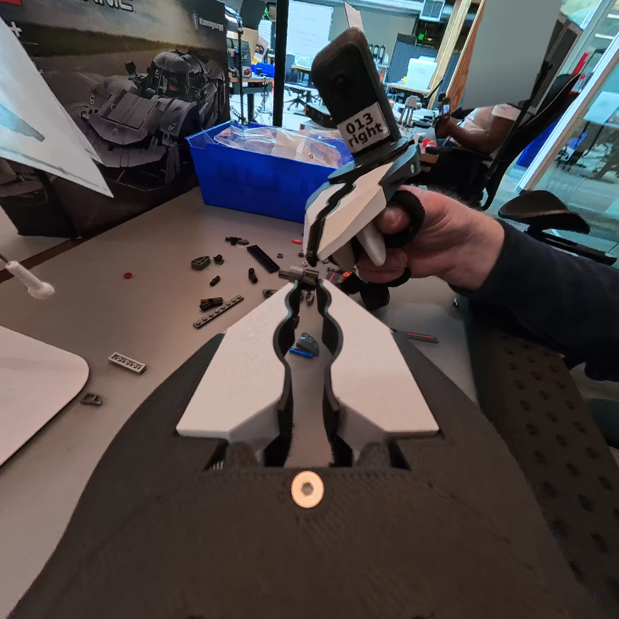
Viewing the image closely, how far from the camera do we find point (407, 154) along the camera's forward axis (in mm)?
188

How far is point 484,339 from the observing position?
28.7 centimetres

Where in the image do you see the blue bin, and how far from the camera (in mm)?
(261,181), 420 mm

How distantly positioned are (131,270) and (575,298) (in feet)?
1.633

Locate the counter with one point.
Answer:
(117, 308)

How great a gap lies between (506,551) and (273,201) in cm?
47.0

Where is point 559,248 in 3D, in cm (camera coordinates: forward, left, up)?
(42.6, -40.9, 10.1)

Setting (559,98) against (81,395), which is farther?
(559,98)

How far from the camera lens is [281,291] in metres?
0.119

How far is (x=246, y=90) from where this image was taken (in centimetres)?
267.0

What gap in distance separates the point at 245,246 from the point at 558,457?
1.327 feet

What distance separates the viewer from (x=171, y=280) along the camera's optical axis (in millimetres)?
313

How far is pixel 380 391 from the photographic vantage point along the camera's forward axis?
73 millimetres

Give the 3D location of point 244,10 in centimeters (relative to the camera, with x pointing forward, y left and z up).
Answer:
(234.5, 58.4, 269.9)

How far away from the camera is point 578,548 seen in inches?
6.34

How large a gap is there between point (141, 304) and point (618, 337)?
510 millimetres

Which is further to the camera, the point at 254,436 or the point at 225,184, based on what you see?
the point at 225,184

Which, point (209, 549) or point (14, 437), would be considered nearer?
point (209, 549)

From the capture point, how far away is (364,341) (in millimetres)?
91
